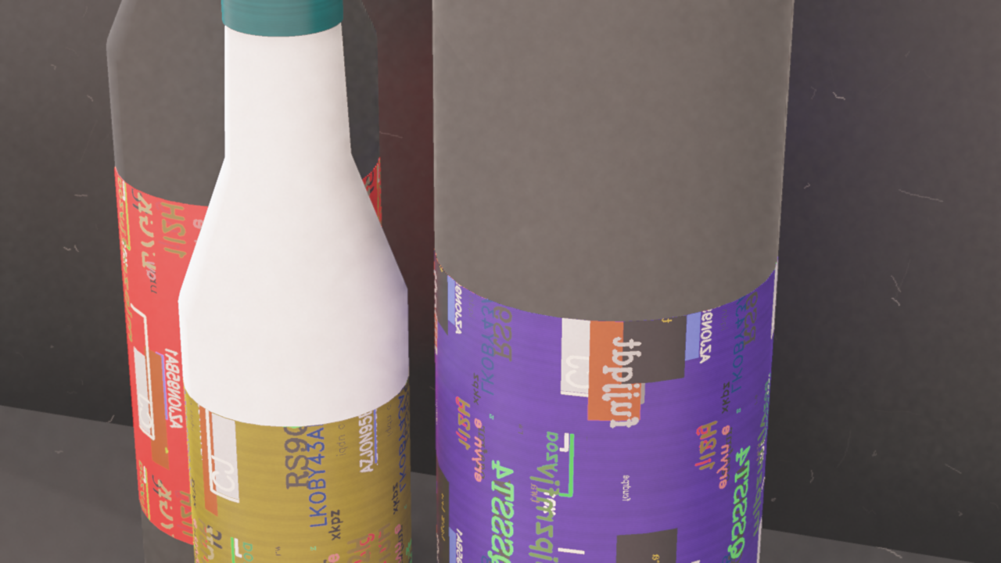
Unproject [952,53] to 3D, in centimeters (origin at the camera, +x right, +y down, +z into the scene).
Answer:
(13.4, -6.8, 64.9)

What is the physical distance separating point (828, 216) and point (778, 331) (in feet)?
0.143

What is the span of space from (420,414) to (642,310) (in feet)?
0.807

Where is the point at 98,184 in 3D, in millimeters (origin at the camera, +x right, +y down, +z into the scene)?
(-139, -34, 759)

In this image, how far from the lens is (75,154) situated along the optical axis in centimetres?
75.6

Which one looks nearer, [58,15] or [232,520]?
[232,520]

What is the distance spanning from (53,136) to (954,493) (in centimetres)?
32.8

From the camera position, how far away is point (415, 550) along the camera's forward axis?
72.0 centimetres

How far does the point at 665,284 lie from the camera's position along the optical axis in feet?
1.707

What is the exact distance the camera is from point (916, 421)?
0.701 metres

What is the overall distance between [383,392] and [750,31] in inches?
5.46

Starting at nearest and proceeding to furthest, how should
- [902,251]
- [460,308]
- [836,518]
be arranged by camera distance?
[460,308] < [902,251] < [836,518]

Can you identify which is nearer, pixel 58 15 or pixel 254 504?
pixel 254 504

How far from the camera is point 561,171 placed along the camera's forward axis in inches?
20.01

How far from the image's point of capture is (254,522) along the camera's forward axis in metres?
0.571

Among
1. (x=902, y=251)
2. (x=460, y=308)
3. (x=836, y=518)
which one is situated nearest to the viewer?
(x=460, y=308)

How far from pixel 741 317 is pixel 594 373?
0.040m

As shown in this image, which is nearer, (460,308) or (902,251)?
(460,308)

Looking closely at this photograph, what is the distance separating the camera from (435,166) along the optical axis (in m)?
0.548

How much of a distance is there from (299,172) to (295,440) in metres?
0.070

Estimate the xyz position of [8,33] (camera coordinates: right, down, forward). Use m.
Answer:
(-0.168, -0.085, 0.745)

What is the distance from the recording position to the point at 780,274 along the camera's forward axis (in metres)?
0.694

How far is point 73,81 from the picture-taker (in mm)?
745
